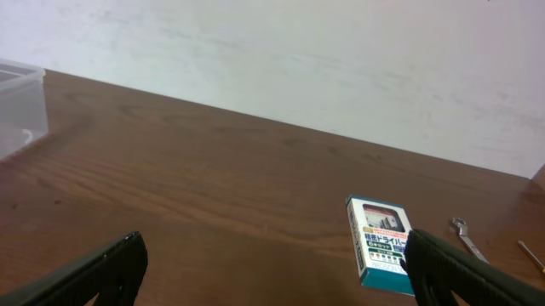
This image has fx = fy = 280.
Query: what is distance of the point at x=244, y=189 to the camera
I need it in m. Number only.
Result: 0.394
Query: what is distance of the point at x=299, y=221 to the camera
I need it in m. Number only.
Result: 0.359
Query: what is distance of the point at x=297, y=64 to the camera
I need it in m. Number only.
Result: 0.558
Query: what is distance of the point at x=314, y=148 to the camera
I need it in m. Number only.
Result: 0.546
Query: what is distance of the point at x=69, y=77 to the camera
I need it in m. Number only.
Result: 0.613
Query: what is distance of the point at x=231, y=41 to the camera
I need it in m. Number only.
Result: 0.550
